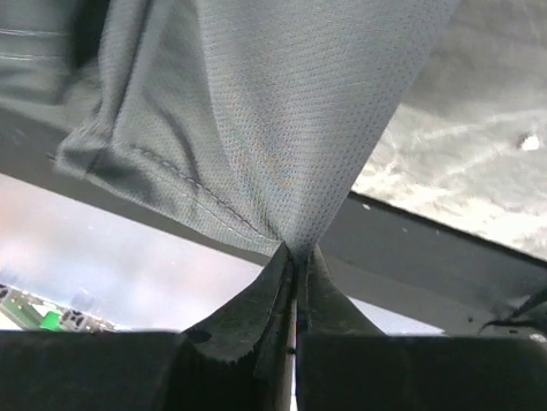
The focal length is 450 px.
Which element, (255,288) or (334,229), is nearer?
(255,288)

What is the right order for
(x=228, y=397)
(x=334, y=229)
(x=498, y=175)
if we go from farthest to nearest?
(x=334, y=229) → (x=498, y=175) → (x=228, y=397)

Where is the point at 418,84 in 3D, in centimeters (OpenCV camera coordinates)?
(5.7, -4.8, 17.3)

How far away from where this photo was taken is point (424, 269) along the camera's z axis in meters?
0.280

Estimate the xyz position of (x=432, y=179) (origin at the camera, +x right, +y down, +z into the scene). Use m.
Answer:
(0.077, -0.013, 0.214)

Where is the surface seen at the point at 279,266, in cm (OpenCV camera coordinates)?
(0.2, 1.6, 12.0)

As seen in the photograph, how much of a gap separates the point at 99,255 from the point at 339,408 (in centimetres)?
45.9

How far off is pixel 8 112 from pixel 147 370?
306mm

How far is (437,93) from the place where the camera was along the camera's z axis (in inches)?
6.83

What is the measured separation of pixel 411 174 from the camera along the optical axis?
216mm

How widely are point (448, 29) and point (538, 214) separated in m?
0.111

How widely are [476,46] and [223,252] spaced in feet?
0.806

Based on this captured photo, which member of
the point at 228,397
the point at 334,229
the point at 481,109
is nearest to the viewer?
the point at 228,397

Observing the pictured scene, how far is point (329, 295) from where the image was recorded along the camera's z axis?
9.8 cm

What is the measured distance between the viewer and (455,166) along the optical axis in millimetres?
202

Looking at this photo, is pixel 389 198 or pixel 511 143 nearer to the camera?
pixel 511 143

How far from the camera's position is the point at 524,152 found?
0.181 m

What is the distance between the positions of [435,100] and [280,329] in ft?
0.417

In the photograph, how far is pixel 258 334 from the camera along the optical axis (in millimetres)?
77

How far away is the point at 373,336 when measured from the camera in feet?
0.110

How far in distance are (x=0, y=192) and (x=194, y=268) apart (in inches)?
6.89

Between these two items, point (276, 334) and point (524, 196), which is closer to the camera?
point (276, 334)

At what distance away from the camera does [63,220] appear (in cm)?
41.0
